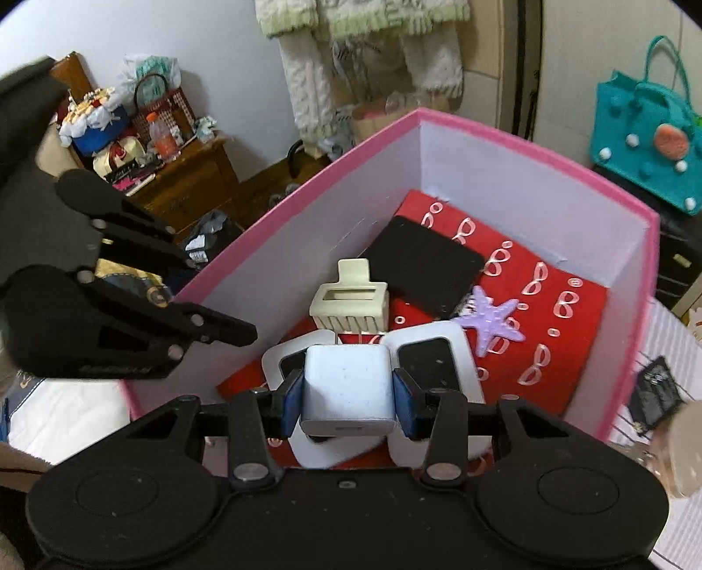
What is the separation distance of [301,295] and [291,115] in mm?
1381

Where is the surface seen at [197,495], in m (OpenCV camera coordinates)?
(-0.026, 0.034, 0.046)

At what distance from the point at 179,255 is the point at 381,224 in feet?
0.563

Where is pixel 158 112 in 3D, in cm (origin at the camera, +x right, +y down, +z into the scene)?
(-62.2, -63.5, 82.0)

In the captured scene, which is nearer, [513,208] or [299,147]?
[513,208]

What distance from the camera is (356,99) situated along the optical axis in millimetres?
1202

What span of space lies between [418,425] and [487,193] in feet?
0.730

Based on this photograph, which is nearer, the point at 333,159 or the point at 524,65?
the point at 524,65

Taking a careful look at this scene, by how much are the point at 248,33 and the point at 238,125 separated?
41.6 cm

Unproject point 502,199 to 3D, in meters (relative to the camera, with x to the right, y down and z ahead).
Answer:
(0.129, -0.086, 0.239)

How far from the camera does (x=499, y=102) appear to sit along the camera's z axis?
0.833 m

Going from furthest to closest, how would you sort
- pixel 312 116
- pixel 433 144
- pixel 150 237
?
pixel 312 116 → pixel 433 144 → pixel 150 237

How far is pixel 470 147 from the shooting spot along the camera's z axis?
22.6 centimetres

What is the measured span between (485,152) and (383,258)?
0.120 m

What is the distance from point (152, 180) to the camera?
80.4cm

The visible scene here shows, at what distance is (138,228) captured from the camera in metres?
0.160

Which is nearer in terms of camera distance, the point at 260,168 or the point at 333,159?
the point at 333,159

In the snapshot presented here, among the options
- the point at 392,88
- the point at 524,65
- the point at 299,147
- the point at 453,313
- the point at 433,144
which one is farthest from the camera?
the point at 299,147

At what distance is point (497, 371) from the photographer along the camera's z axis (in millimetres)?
198

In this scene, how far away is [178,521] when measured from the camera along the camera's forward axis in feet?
0.128

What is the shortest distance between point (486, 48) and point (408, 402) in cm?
110.0

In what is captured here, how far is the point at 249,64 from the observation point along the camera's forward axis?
3.360 ft

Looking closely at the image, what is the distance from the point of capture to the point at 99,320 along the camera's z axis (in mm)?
103
